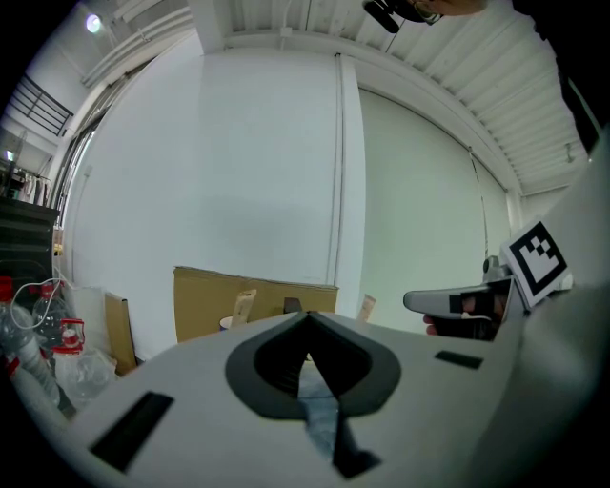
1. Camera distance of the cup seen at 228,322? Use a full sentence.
The cup seen at 228,322 has a depth from the camera of 0.328 m.
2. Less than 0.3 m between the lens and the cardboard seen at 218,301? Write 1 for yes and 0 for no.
0
